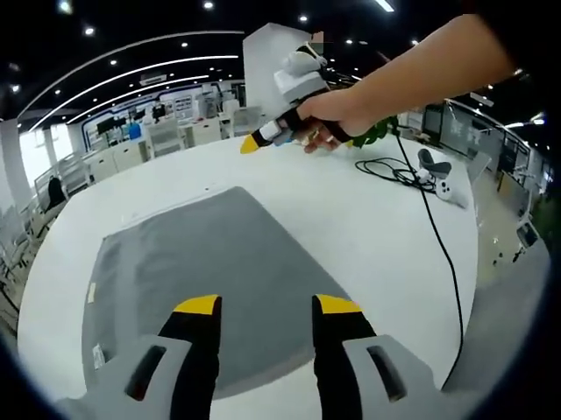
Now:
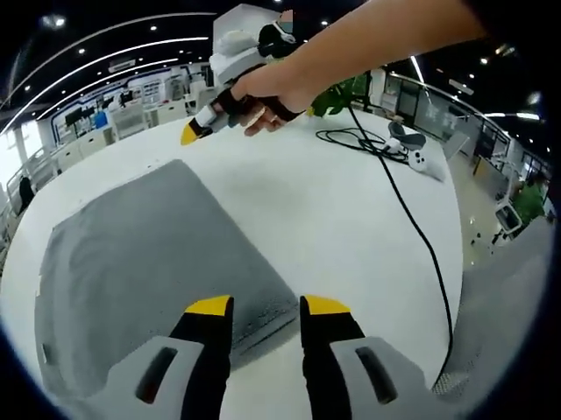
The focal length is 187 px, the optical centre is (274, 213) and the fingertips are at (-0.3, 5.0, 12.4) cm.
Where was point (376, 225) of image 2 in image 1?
[409, 250]
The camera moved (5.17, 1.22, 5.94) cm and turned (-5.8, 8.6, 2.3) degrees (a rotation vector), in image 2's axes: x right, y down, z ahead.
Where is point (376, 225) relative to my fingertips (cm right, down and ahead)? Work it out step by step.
Match in image 1: (409, 250)
Lens distortion: too large to triangulate
Depth by eye ≈ 22.6 cm
Right of the camera ≈ 13.9 cm
Down from the camera ≈ 1.6 cm
Offset = (right, down, depth) − fingertips = (13.9, 1.6, 22.6) − (-0.3, 5.0, 12.4) = (14.2, -3.4, 10.2) cm
If I closed now, would that point be between the fingertips? no
